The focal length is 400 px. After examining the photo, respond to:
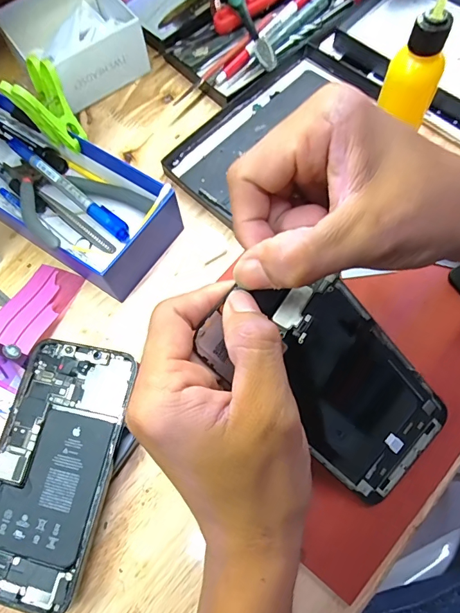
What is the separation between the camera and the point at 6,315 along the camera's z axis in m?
0.295

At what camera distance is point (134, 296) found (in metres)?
0.309

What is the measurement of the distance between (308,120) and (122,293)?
18.7cm

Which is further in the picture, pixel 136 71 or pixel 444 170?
pixel 136 71

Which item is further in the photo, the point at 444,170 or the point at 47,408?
the point at 47,408

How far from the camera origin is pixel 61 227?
1.104 feet

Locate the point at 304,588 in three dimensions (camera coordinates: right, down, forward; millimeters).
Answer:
(44, 169, 221)

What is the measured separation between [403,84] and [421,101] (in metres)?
0.019

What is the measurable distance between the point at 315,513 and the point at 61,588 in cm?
15.6

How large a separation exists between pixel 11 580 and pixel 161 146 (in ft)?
1.133

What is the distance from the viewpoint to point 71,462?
23.6 centimetres

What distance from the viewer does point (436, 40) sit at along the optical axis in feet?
0.883

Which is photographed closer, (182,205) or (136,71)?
(182,205)

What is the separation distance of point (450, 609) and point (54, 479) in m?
0.378

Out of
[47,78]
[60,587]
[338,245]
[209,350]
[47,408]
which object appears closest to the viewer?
[338,245]

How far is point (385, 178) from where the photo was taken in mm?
169

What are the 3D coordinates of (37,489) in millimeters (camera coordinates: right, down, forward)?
(-120, 114, 230)

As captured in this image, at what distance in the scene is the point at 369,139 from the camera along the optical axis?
0.171 m

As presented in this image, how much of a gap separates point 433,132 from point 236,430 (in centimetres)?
31.8

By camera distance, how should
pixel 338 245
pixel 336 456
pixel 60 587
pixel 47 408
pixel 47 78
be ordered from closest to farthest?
1. pixel 338 245
2. pixel 60 587
3. pixel 47 408
4. pixel 47 78
5. pixel 336 456

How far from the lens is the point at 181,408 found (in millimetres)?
148

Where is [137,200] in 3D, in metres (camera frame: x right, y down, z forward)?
(-0.075, -0.081, 0.330)

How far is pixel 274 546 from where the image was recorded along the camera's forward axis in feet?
0.497
